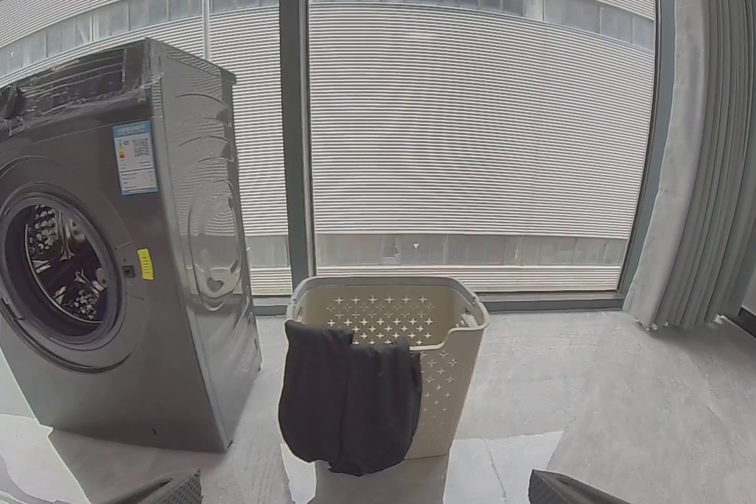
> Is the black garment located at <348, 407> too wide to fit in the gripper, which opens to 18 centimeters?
yes
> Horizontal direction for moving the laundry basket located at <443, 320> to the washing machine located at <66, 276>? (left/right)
left
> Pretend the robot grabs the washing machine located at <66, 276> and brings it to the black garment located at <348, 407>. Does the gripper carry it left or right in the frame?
right
